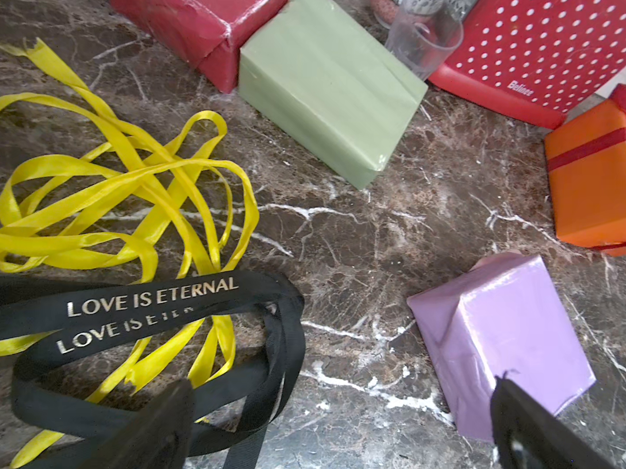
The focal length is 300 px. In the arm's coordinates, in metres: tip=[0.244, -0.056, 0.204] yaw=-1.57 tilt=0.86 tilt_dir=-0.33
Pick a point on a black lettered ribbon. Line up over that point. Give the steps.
Black lettered ribbon: pixel (149, 296)
Going straight down, the gripper lands at: (267, 360)
Offset right in the picture ≈ -0.096 m
Offset up in the picture ≈ 0.047 m
Picture right, in the arm's axes = (cos(yaw), sin(yaw)) = (cos(-1.57), sin(-1.57)) = (0.001, -1.000)
Picture up, in the arm's axes = (-sin(yaw), cos(yaw)) = (1.000, 0.001)
Move = offset right * picture right + offset up * picture up = -0.096 * (0.001, -1.000) + 0.047 * (1.000, 0.001) = (0.047, 0.096) m
Target = tip + move = (0.244, -0.056) + (0.047, 0.096) = (0.291, 0.040) m
Distance to move = sqrt(0.047^2 + 0.096^2) = 0.107 m
Lined up before the move (within 0.02 m)? 0.107 >= 0.02, so no
